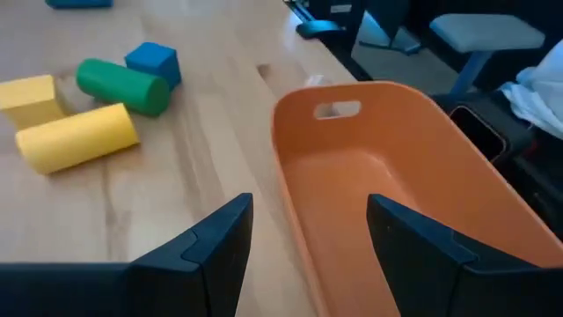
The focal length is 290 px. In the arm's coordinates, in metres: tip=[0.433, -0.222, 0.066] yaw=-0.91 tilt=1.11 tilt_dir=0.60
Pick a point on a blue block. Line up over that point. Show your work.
Blue block: pixel (153, 58)
Where the gripper would land: (288, 278)
Gap right in the picture: about -0.111 m
Gap up in the picture: about 0.151 m
Picture right, in the arm's axes = (cos(yaw), sin(yaw)) = (cos(-0.91), sin(-0.91)) = (0.614, -0.790)
Picture up, in the arm's axes = (-sin(yaw), cos(yaw)) = (0.790, 0.614)
Move = gap right * picture right + gap up * picture up = -0.111 * (0.614, -0.790) + 0.151 * (0.790, 0.614) = (0.051, 0.180) m
Target = tip + move = (0.433, -0.222) + (0.051, 0.180) = (0.484, -0.042) m
Length of the move = sqrt(0.051^2 + 0.180^2) = 0.187 m
Lined up already (within 0.02 m)? 0.187 >= 0.02, so no
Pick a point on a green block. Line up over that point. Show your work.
Green block: pixel (116, 84)
Where the gripper would land: (288, 278)
Gap right in the picture: about -0.130 m
Gap up in the picture: about 0.121 m
Picture right, in the arm's axes = (cos(yaw), sin(yaw)) = (cos(-0.91), sin(-0.91)) = (0.614, -0.790)
Picture up, in the arm's axes = (-sin(yaw), cos(yaw)) = (0.790, 0.614)
Move = gap right * picture right + gap up * picture up = -0.130 * (0.614, -0.790) + 0.121 * (0.790, 0.614) = (0.016, 0.177) m
Target = tip + move = (0.433, -0.222) + (0.016, 0.177) = (0.449, -0.045) m
Length of the move = sqrt(0.016^2 + 0.177^2) = 0.178 m
Lined up already (within 0.02 m)? 0.178 >= 0.02, so no
